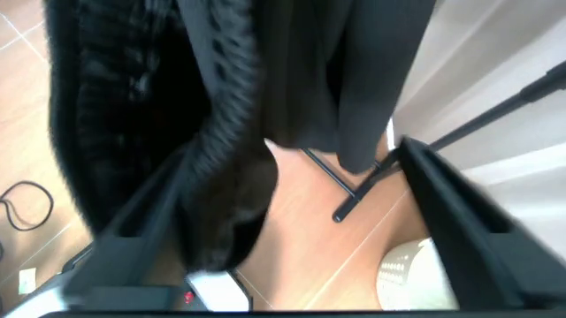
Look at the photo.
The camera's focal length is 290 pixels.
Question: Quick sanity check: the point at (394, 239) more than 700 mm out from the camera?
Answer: Yes

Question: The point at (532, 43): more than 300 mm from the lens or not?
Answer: Yes

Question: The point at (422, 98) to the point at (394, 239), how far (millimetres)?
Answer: ~541 mm

